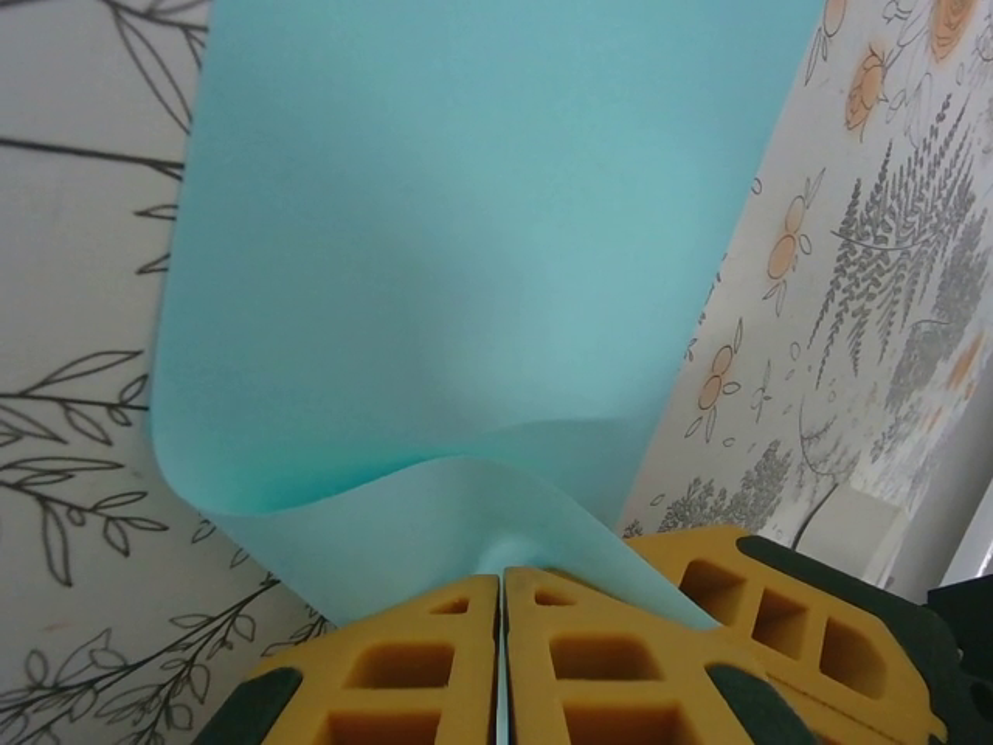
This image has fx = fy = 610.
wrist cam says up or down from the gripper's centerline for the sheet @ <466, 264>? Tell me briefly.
Looks like up.
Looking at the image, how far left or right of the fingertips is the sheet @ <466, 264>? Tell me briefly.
Looks like 5 millimeters to the left.
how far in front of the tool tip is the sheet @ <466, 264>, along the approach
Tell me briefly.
Approximately 7 millimeters.
